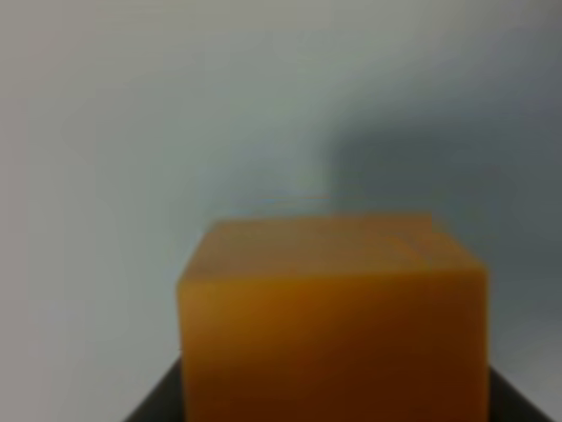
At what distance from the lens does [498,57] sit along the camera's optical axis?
0.632ft

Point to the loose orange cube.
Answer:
(331, 332)

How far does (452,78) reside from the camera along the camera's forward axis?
197 millimetres

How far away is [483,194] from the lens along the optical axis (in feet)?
0.649

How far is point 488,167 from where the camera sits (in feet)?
0.645

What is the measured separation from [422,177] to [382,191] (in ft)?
0.043

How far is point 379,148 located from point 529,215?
5.0 centimetres

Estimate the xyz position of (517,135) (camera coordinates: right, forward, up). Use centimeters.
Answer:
(7.1, 19.3, 2.3)

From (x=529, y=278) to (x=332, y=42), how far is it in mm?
96

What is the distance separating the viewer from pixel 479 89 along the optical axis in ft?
0.640

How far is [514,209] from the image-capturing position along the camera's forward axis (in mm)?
196

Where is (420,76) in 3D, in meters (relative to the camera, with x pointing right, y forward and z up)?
(0.043, 0.199, 0.042)

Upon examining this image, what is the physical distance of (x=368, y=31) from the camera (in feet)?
0.661

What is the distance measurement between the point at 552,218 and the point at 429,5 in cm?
7.5

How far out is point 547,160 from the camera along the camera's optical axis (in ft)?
0.626
